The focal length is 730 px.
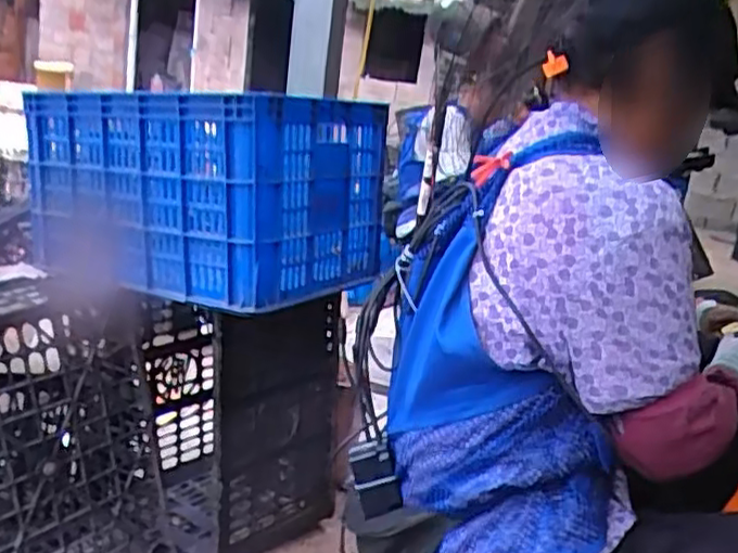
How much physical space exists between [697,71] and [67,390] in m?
0.99

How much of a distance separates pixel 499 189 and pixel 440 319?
15.7 centimetres

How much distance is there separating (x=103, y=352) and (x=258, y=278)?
0.31 metres

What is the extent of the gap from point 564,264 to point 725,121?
1.104ft

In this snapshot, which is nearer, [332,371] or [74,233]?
[74,233]

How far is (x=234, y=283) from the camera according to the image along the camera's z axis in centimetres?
109.0

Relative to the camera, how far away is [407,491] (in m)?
0.85

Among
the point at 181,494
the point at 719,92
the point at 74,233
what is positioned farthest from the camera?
the point at 181,494

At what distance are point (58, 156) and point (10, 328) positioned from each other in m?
0.35

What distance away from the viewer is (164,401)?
149.3 cm

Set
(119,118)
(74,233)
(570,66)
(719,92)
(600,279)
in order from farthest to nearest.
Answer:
(74,233) → (119,118) → (719,92) → (570,66) → (600,279)

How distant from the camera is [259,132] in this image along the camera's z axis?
1.00 metres

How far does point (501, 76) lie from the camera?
7.445ft

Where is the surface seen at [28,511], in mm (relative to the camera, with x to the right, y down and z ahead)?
(-497, 343, 1068)

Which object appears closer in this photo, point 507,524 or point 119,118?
point 507,524

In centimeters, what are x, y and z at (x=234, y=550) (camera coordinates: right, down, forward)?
(-23.3, 47.6, 127.2)

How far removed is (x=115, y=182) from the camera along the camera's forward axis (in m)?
1.17

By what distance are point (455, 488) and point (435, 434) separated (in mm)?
61

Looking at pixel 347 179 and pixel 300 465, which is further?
pixel 300 465

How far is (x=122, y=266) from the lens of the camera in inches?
46.89

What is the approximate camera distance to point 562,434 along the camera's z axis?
2.562 feet

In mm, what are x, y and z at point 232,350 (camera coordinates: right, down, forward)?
(-235, 128, 1265)

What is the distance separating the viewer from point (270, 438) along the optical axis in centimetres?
129.2
